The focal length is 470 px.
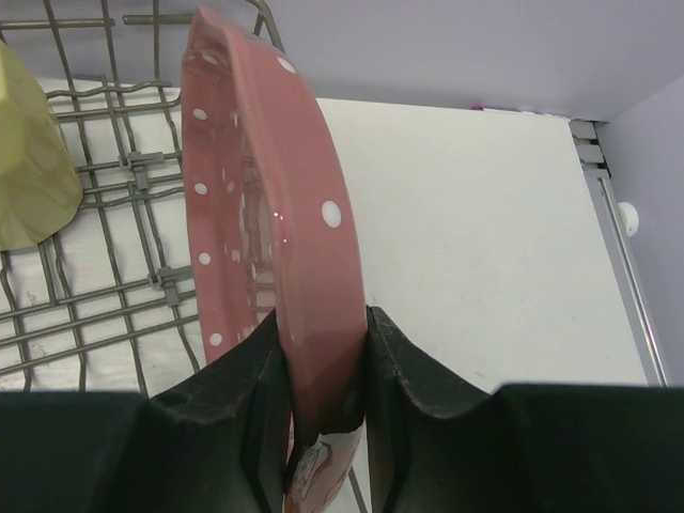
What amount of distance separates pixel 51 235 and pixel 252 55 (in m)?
0.231

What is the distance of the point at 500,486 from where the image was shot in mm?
38

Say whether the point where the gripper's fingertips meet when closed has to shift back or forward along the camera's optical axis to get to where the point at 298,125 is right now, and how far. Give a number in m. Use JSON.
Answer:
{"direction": "back", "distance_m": 0.036}

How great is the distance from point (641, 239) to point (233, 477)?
0.563 meters

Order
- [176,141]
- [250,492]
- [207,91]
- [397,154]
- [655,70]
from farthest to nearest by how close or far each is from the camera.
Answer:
[655,70], [397,154], [176,141], [207,91], [250,492]

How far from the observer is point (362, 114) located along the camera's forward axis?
401 mm

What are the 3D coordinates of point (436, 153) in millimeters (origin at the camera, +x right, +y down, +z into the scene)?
(85, -93, 418)

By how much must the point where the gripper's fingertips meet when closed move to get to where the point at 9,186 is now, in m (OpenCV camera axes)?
(-0.152, -0.051, 0.064)

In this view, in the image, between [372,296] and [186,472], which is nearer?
[186,472]

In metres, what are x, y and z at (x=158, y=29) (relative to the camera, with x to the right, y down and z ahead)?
(-0.116, -0.144, 0.291)

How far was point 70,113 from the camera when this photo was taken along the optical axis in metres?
0.306

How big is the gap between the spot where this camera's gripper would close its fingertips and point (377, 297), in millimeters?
209

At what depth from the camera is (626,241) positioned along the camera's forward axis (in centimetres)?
49.7

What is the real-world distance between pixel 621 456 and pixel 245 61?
11.3 centimetres

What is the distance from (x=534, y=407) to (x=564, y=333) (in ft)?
1.382

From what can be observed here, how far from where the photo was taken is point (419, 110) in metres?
0.424

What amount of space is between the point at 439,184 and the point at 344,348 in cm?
32.2

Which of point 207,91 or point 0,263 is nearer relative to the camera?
point 207,91

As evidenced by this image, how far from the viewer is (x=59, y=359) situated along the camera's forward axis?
10.60 inches

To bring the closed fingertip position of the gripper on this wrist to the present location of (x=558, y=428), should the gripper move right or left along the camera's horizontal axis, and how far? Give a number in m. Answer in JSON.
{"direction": "right", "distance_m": 0.020}

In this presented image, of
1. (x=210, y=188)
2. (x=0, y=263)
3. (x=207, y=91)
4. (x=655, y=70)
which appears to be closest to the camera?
(x=207, y=91)

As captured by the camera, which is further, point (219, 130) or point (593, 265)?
point (593, 265)

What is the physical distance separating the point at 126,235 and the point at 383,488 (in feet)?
0.873

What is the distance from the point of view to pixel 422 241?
1.262 feet

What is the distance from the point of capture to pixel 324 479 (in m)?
0.121

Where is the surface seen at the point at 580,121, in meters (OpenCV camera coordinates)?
(0.270, -0.153, 0.522)

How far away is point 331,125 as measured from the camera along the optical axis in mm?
386
